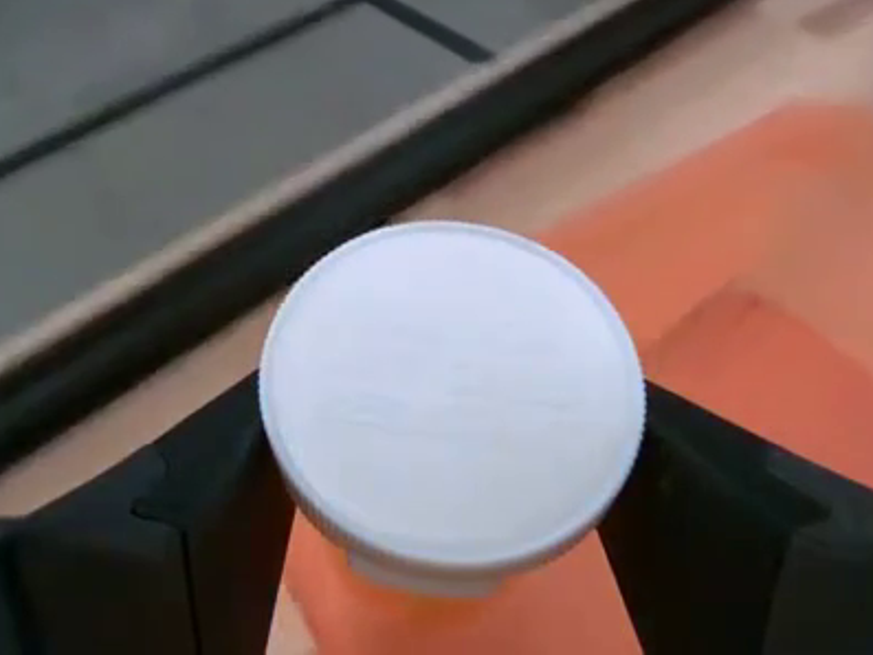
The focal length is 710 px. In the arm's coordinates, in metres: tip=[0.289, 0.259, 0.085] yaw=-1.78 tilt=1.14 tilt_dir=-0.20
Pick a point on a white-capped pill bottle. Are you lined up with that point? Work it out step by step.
White-capped pill bottle: at (454, 403)
Where the gripper would land if lowered straight down: (445, 390)
Error right in the image ≈ 0.000 m
Error up in the image ≈ -0.017 m
Image right, in the arm's axes = (cos(yaw), sin(yaw)) = (cos(-1.78), sin(-1.78)) = (-0.208, -0.978)
Image up, in the arm's axes = (-sin(yaw), cos(yaw)) = (0.978, -0.208)
Move = error right × image right + error up × image up = 0.000 × (-0.208, -0.978) + (-0.017) × (0.978, -0.208) = (-0.017, 0.004) m
Target = tip + move = (0.289, 0.259) + (-0.017, 0.004) = (0.272, 0.263) m
Distance to move = √((-0.017)² + 0.004²) = 0.017 m
Lined up (within 0.02 m)? 0.017 < 0.02, so yes
